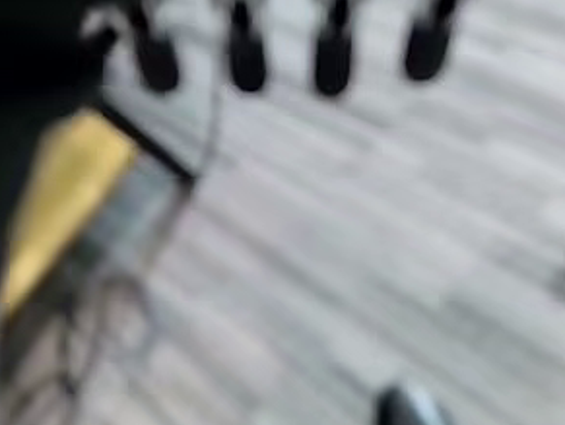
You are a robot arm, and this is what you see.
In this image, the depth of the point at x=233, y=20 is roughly 0.151m.
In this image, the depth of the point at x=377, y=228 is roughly 0.745m.
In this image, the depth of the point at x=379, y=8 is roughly 0.864m.
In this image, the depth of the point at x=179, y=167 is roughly 0.815m.
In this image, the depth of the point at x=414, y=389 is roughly 0.651m.
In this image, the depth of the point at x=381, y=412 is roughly 0.646m.
